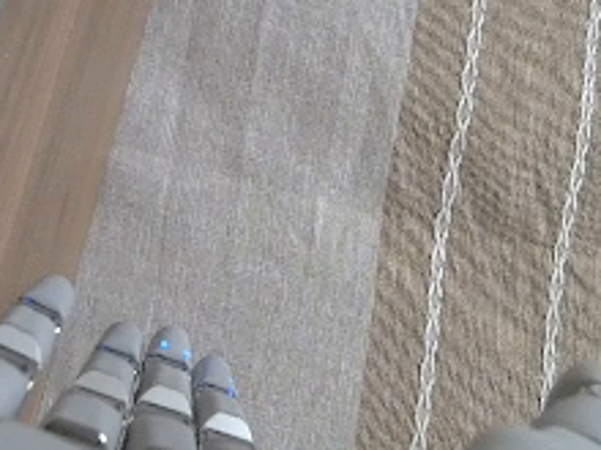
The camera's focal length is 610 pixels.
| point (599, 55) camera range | 22.8 in |
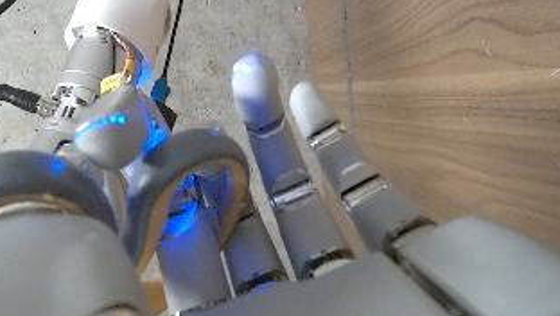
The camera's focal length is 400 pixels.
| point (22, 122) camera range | 28.7 in |
